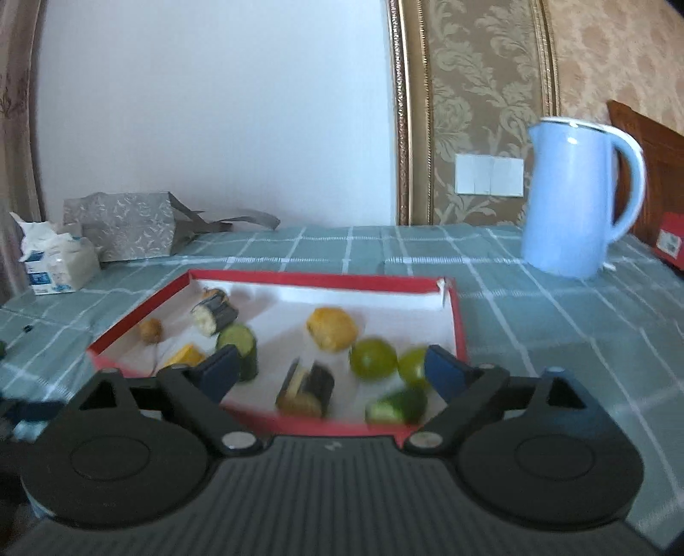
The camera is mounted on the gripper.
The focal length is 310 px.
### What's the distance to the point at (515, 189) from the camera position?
About 0.633 m from the camera.

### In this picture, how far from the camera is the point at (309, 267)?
The point at (309, 267) sits about 0.454 m away.

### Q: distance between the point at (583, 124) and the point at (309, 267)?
Best guess: 0.459 m.

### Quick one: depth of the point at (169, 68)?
Estimated at 0.656 m.

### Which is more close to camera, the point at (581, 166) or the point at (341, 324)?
The point at (341, 324), by the look of it.

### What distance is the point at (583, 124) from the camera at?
Estimated at 0.309 m.

